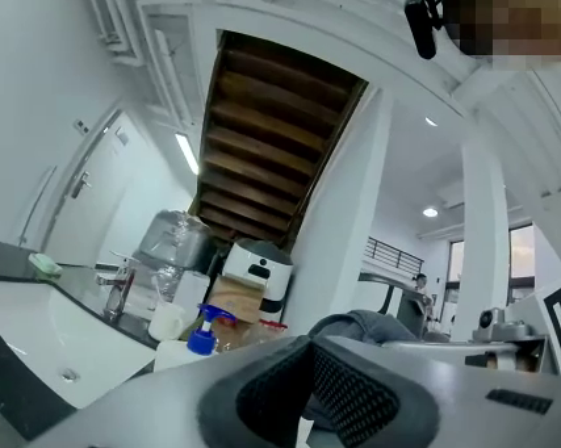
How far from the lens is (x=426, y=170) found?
401.0cm

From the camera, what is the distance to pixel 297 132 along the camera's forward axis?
1845 millimetres

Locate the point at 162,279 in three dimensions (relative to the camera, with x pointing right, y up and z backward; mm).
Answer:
(-952, -421, -1460)

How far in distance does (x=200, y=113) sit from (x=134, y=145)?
1.096m

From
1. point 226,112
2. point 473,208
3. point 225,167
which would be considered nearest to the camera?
point 473,208

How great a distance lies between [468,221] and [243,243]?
1.711 metres

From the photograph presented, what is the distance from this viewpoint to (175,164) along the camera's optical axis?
13.021 feet

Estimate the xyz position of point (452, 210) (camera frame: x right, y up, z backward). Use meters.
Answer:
(5.512, 0.538, -5.031)

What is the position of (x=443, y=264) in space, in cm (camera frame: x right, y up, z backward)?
(683.5, -163.9, -660.0)

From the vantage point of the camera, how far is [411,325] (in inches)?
40.73

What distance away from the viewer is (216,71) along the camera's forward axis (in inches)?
61.59

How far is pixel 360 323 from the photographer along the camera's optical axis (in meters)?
0.140

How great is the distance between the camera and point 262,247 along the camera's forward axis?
5.136 ft

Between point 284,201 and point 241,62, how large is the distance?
4.987ft

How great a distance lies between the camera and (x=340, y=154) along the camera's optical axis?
6.449 ft

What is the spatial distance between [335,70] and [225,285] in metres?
1.909

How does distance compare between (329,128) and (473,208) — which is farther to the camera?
(329,128)

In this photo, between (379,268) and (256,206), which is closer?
(256,206)

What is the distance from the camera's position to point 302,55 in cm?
145.1

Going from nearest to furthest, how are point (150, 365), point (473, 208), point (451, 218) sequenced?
point (150, 365)
point (473, 208)
point (451, 218)

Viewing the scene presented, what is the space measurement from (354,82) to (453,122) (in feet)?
2.981

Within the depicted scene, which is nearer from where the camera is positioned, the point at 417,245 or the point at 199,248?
the point at 199,248

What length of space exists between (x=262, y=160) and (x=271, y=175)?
186 mm
